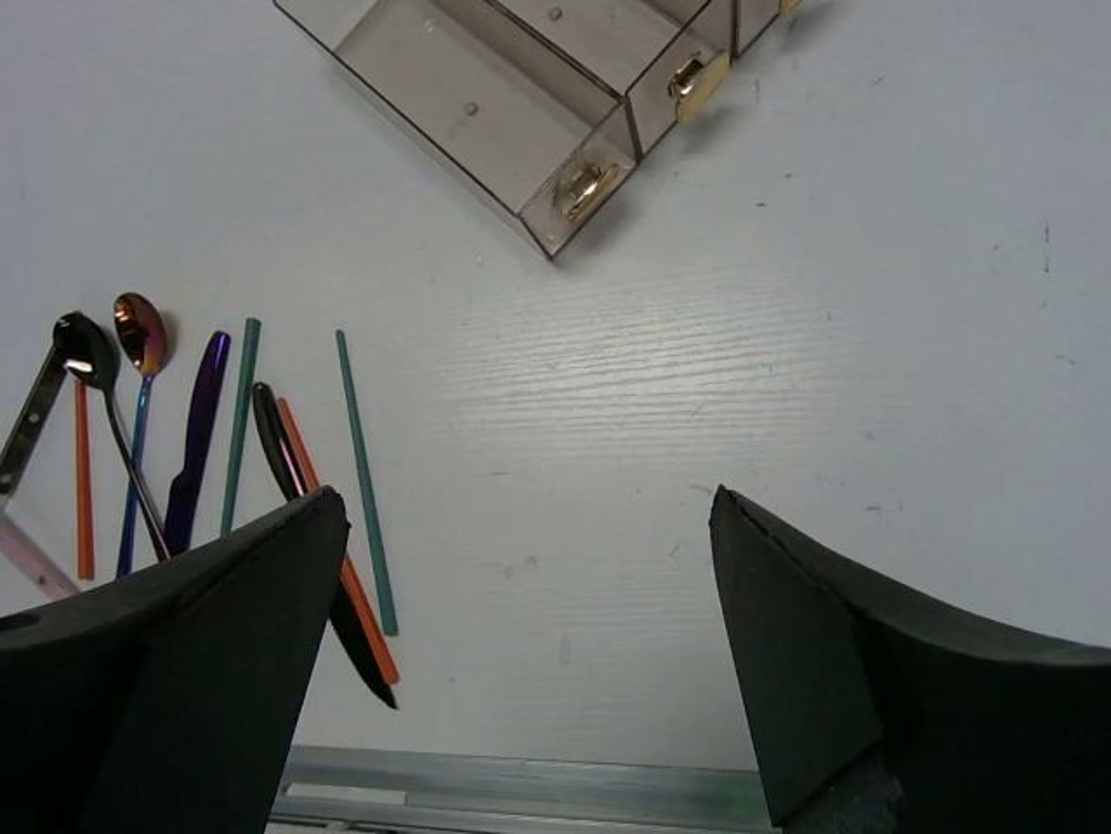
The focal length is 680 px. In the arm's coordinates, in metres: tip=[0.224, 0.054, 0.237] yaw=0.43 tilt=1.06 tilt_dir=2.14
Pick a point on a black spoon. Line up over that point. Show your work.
Black spoon: at (87, 351)
Where the gripper would land: (648, 522)
Offset right in the picture ≈ -0.373 m
Offset up in the picture ≈ 0.112 m
Picture right, in the arm's axes = (cos(yaw), sin(yaw)) = (cos(0.43), sin(0.43)) = (0.909, 0.417)
Picture up, in the arm's axes = (-sin(yaw), cos(yaw)) = (-0.417, 0.909)
Move = offset right × picture right + offset up × picture up = -0.373 × (0.909, 0.417) + 0.112 × (-0.417, 0.909) = (-0.386, -0.054) m
Target = tip + move = (0.224, 0.054) + (-0.386, -0.054) = (-0.162, 0.000) m
Distance to move = √((-0.386)² + (-0.054)²) = 0.390 m
Already lined up (within 0.02 m)? 0.390 ≥ 0.02, so no
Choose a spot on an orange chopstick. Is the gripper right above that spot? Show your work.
Orange chopstick: at (384, 664)
Where the gripper would land: (648, 522)
Offset right in the picture ≈ -0.152 m
Offset up in the picture ≈ -0.082 m
Picture right, in the arm's axes = (cos(yaw), sin(yaw)) = (cos(0.43), sin(0.43)) = (0.909, 0.417)
Picture up, in the arm's axes = (-sin(yaw), cos(yaw)) = (-0.417, 0.909)
Move = offset right × picture right + offset up × picture up = -0.152 × (0.909, 0.417) + (-0.082) × (-0.417, 0.909) = (-0.104, -0.138) m
Target = tip + move = (0.224, 0.054) + (-0.104, -0.138) = (0.120, -0.084) m
Distance to move = √((-0.104)² + (-0.138)²) = 0.173 m
Lined up (within 0.02 m)? 0.173 ≥ 0.02, so no
